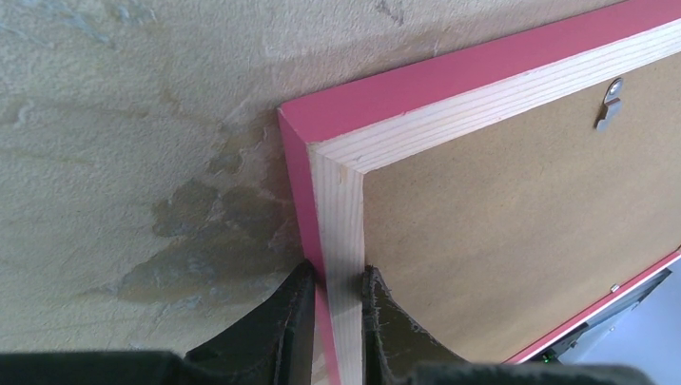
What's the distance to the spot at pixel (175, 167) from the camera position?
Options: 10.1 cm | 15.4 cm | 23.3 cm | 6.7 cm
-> 10.1 cm
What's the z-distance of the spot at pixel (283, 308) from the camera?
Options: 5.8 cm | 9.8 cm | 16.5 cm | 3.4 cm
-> 9.8 cm
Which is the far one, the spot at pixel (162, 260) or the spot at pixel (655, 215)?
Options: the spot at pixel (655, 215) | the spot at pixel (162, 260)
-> the spot at pixel (655, 215)
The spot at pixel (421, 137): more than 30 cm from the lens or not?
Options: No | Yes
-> No
